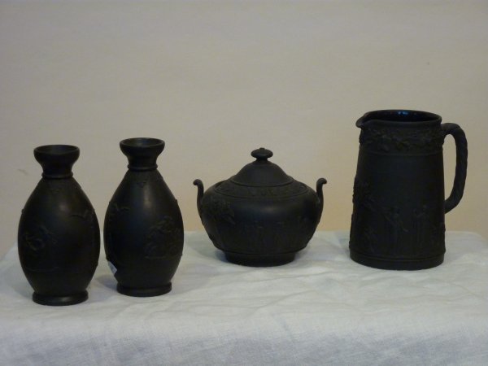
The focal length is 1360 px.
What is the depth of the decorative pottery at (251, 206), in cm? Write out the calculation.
Opposite edges: (192, 183), (326, 183)
True span ≈ 13.9 cm
Span in pixels = 326 − 192 = 134 px
Depth = focal length × true span ÷ span in pixels = 1360 × 13.9 ÷ 134 = 141.1 cm
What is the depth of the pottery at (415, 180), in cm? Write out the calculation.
Opposite edges: (408, 109), (408, 269)
True span ≈ 16.6 cm
Span in pixels = 269 − 109 = 160 px
Depth = focal length × true span ÷ span in pixels = 1360 × 16.6 ÷ 160 = 141.1 cm
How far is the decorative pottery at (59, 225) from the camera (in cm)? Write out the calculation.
Opposite edges: (59, 144), (59, 305)
True span ≈ 15.0 cm
Span in pixels = 305 − 144 = 161 px
Depth = focal length × true span ÷ span in pixels = 1360 × 15.0 ÷ 161 = 126.7 cm
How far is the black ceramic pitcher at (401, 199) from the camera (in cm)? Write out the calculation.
Opposite edges: (408, 109), (408, 269)
True span ≈ 16.6 cm
Span in pixels = 269 − 109 = 160 px
Depth = focal length × true span ÷ span in pixels = 1360 × 16.6 ÷ 160 = 141.1 cm
